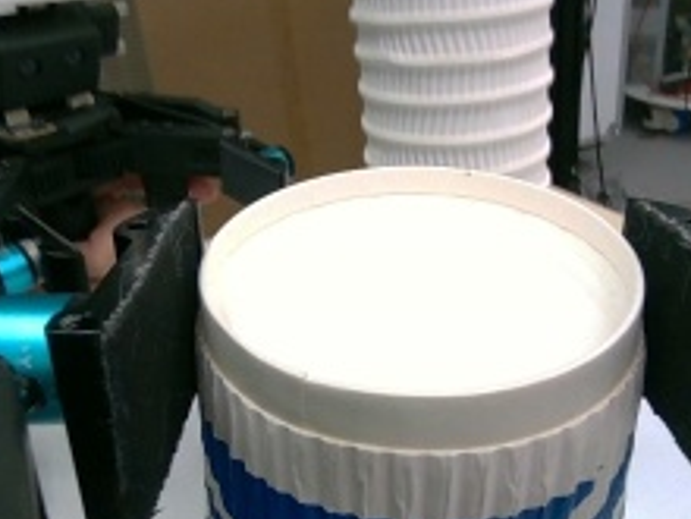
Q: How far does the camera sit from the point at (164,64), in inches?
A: 72.1 inches
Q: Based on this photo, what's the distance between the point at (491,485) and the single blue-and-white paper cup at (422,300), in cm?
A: 2.5 centimetres
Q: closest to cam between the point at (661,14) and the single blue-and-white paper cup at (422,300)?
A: The single blue-and-white paper cup at (422,300)
